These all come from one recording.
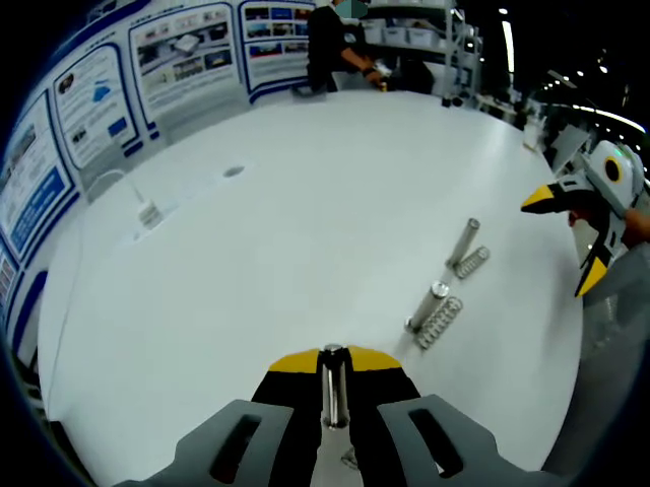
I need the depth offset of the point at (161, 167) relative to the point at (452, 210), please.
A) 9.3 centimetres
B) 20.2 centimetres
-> B
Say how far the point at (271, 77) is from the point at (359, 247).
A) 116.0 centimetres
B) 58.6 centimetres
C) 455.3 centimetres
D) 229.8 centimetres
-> D
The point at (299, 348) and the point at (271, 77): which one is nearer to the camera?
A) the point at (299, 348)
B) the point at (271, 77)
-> A
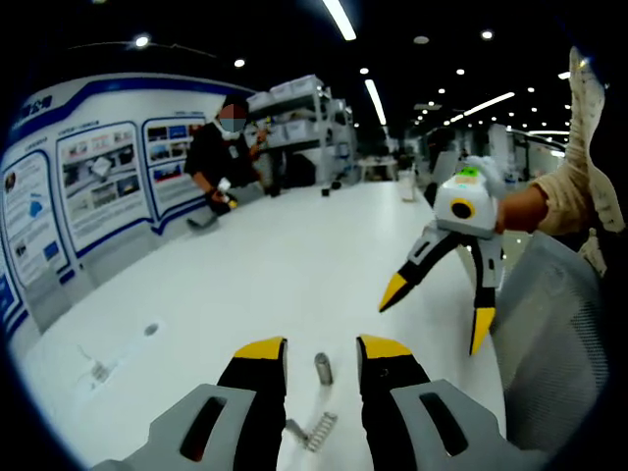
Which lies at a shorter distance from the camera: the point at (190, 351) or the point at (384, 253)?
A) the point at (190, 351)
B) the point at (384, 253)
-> A
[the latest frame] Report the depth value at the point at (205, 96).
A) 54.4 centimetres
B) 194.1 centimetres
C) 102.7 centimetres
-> B
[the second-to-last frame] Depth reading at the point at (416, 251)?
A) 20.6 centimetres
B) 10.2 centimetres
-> A
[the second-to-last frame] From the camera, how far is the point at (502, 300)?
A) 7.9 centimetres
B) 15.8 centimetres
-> B
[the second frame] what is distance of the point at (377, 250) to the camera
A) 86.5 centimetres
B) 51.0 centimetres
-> B
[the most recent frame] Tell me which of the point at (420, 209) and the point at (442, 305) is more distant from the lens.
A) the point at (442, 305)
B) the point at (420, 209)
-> B
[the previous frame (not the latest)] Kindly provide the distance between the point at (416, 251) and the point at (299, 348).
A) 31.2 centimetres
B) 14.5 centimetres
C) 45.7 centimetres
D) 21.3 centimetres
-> B
